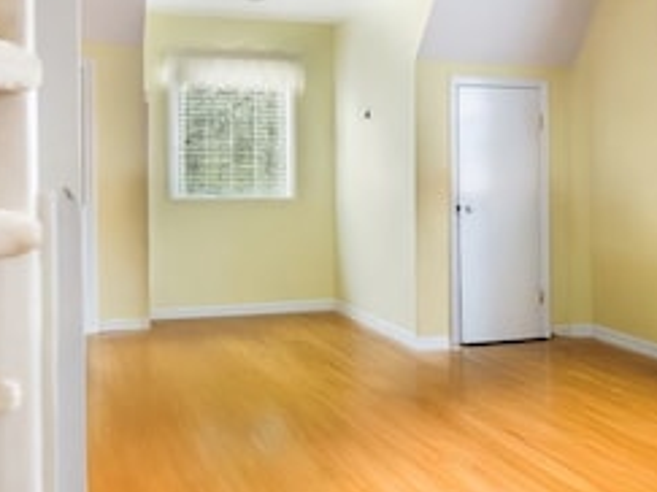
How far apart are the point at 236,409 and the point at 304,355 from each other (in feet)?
4.17

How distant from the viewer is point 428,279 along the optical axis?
5723 millimetres

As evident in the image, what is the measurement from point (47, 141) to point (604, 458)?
2559 millimetres

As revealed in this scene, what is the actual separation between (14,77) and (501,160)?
5087mm

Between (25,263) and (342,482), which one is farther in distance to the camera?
(342,482)

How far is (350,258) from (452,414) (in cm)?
297

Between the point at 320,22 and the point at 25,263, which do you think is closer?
the point at 25,263

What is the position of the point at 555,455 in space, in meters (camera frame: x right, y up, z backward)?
(0.96, -0.88, -3.50)

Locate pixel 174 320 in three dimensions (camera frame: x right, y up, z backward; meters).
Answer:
(-1.15, -0.56, -7.07)

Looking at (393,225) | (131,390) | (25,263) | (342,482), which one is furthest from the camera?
(393,225)

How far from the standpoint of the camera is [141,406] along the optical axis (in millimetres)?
4616

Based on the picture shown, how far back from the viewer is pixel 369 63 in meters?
6.44

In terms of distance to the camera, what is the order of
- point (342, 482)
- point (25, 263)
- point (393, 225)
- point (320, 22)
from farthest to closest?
point (320, 22) → point (393, 225) → point (342, 482) → point (25, 263)

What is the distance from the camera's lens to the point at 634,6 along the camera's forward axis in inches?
200

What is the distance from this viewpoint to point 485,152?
5.76 m

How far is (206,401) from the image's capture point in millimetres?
4667

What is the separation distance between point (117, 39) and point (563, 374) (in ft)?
12.3

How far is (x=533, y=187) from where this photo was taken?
5.83 meters

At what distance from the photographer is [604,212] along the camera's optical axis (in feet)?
18.4

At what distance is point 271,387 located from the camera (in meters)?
4.90

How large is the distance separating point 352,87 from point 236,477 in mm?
4005

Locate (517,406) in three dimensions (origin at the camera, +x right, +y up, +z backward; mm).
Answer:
(979, -823, -4271)

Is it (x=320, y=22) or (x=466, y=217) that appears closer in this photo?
(x=466, y=217)
